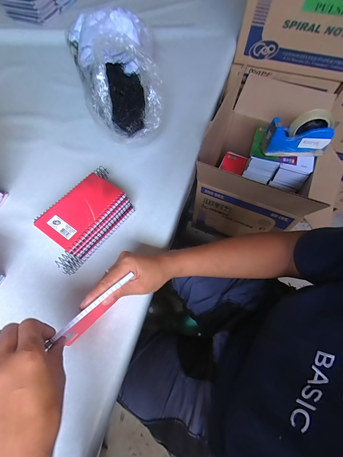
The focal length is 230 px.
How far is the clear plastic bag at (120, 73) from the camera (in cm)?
50.2
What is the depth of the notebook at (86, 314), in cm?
30.9
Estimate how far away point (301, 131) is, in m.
0.571
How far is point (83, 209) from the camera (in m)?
0.368
